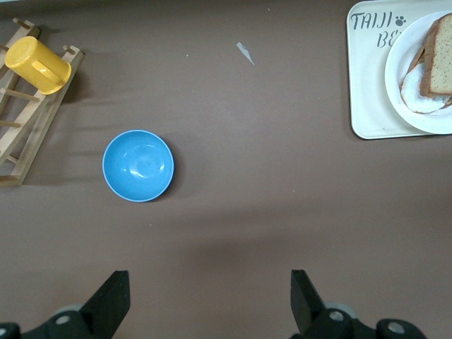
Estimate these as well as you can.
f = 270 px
How far off is the blue bowl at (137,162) from the fingertips in each gripper direction? (in m) 0.172 m to the left, 0.048 m up, 0.388 m forward
